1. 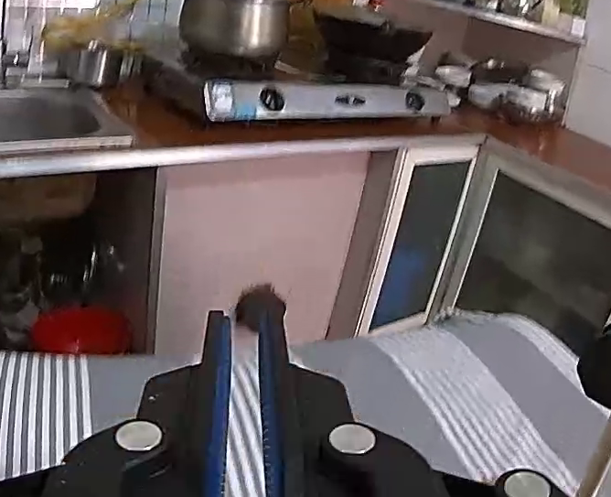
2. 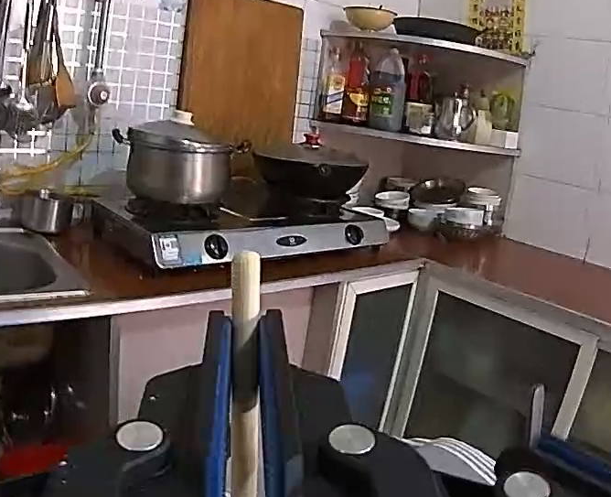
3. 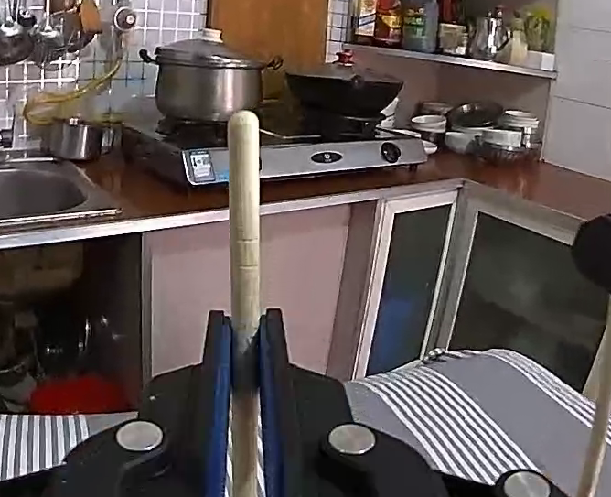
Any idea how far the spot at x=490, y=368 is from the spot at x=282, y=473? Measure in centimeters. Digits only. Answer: 56.7
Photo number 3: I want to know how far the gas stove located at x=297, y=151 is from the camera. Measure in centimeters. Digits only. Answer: 122.2
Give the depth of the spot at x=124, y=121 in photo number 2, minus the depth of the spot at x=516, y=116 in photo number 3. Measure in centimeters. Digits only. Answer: -33.4
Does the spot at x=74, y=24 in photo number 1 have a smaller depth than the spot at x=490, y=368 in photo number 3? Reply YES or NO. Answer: NO
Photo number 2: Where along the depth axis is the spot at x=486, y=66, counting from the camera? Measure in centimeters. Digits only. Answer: 192.1
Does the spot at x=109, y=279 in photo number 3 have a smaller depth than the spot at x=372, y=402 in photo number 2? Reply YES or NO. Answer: YES
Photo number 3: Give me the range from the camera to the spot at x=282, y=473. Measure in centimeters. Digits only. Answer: 8.0
